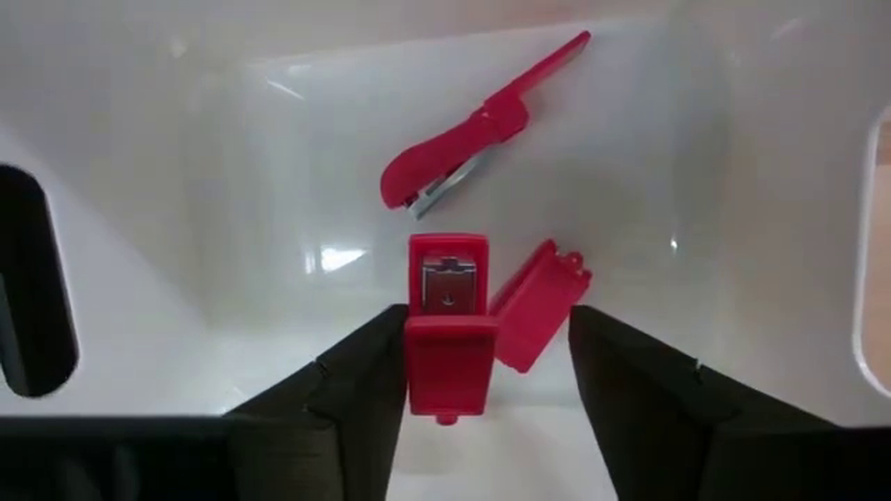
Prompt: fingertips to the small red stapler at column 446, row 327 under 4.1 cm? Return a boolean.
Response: true

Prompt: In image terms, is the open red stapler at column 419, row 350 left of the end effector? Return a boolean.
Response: true

